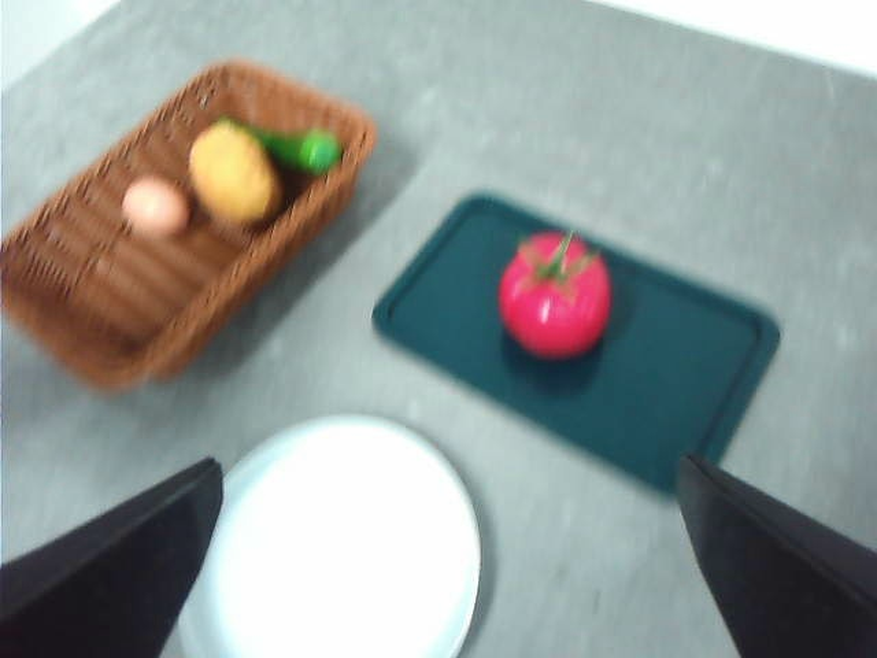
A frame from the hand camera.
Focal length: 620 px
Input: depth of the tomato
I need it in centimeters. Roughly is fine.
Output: The camera is 40 cm from the tomato.
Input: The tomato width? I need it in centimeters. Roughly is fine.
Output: 7 cm, roughly.
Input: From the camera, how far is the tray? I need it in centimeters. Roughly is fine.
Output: Roughly 43 cm.
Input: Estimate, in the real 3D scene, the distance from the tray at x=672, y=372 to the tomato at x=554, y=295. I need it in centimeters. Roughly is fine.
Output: Roughly 11 cm.
